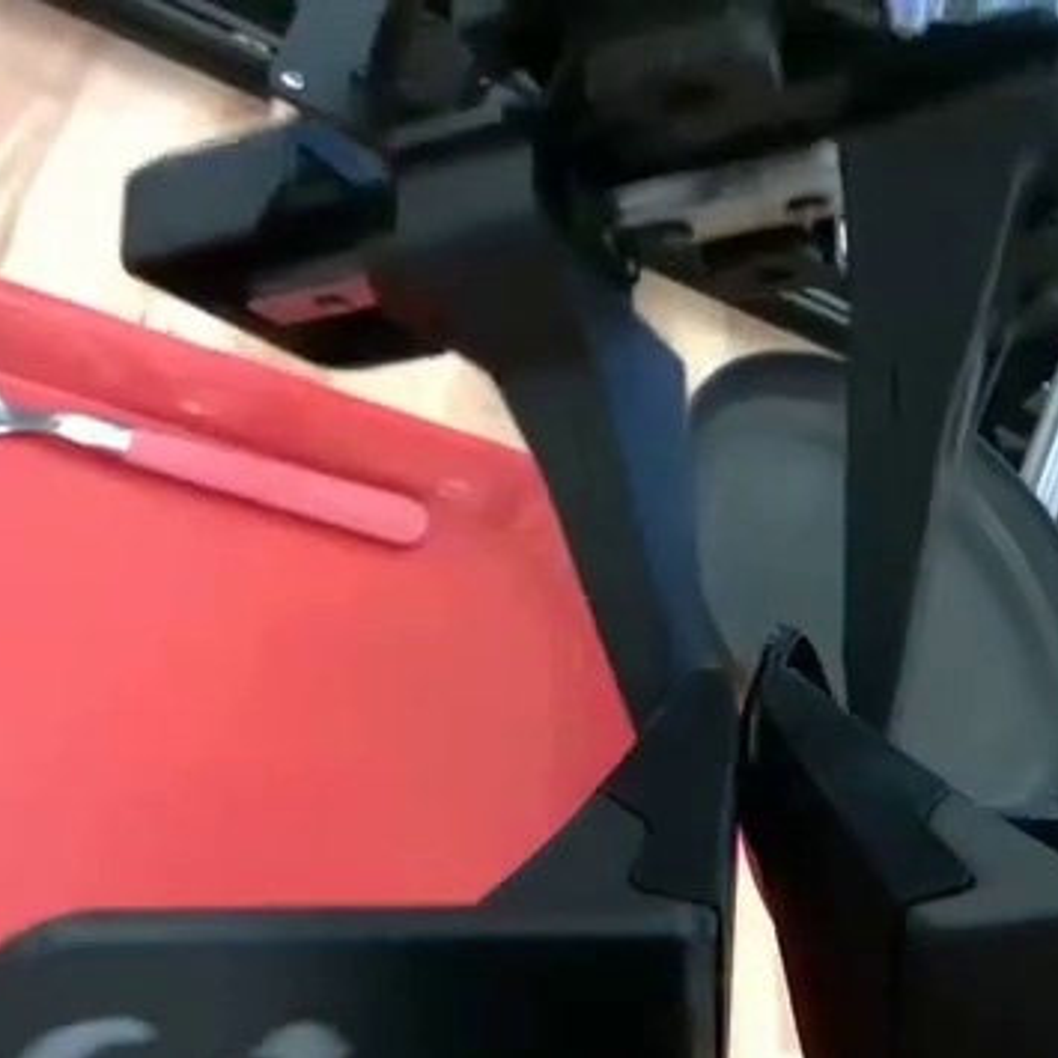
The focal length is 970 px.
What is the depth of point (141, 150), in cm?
37.7
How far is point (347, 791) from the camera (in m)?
0.282
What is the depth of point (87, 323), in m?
0.296
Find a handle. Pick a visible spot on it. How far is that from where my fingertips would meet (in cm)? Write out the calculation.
Where the fingertips would meet: at (743, 715), depth ≈ 11.0 cm
Handle: at (335, 502), depth ≈ 32.4 cm
Ahead = object depth - fingertip depth = 32.4 - 11.0 = 21.4 cm
Right of the fingertips ≈ -11.7 cm
Down from the fingertips ≈ -3.4 cm
Straight-line distance = √(ahead² + right² + down²) = √(21.4² + (-11.7)² + (-3.4)²) = 24.6 cm
